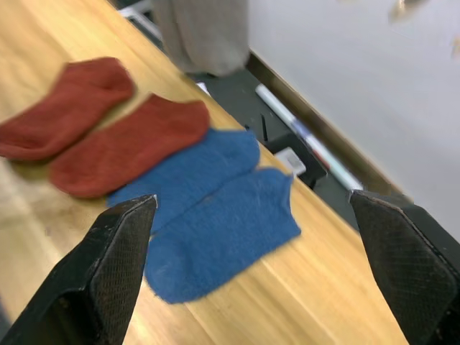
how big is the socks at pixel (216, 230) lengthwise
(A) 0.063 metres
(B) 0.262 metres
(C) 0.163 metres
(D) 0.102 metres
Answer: C
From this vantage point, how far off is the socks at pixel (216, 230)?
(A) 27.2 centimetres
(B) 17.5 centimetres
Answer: A
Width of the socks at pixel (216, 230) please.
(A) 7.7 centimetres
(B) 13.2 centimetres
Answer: A
